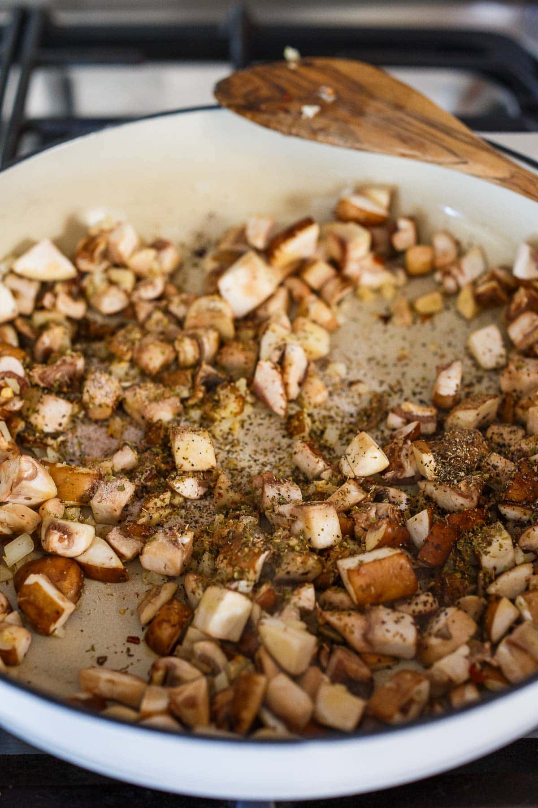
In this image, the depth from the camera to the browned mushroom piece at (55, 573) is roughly 39 cm.
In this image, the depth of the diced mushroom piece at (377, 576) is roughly 37 cm.
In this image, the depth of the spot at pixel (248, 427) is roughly 45 cm.
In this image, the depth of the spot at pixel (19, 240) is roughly 48 cm.
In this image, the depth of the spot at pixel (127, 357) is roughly 47 cm.
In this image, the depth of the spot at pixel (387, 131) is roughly 48 cm.
